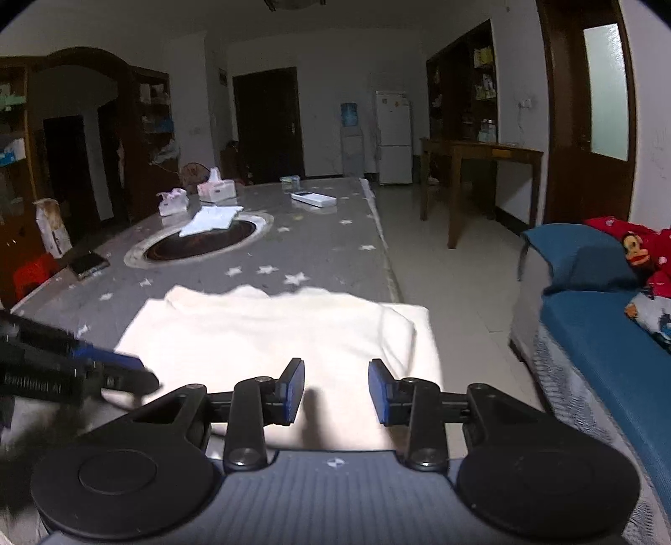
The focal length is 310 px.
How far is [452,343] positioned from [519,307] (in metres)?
0.34

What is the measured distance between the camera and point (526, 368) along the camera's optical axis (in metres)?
1.05

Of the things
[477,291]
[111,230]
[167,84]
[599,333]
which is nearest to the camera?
[599,333]

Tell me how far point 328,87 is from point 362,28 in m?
1.21

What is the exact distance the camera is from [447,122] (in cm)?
373.8

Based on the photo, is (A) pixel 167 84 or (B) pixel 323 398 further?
(A) pixel 167 84

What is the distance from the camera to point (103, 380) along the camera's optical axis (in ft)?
0.46

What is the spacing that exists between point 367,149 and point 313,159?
2.823 ft

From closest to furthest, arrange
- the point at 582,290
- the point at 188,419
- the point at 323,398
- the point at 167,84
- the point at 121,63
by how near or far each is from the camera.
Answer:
1. the point at 188,419
2. the point at 323,398
3. the point at 582,290
4. the point at 121,63
5. the point at 167,84

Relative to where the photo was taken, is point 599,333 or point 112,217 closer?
point 599,333

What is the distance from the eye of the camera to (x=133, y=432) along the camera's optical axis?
0.06 m

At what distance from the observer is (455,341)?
1274mm

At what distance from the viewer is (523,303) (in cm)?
102.2

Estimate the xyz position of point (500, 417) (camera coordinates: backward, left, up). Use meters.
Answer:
(-0.072, -0.045, -0.035)

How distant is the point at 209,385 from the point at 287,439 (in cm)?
6.4

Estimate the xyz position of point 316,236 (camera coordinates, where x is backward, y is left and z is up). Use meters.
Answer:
(-0.500, 0.030, 0.087)

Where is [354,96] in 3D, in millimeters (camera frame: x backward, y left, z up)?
(-4156, -295, 3007)

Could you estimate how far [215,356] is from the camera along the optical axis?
0.677 ft

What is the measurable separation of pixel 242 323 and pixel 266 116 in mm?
5039

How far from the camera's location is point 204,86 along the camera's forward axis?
333.0 cm

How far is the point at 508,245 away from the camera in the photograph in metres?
2.22

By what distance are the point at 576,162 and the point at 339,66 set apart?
3820 mm
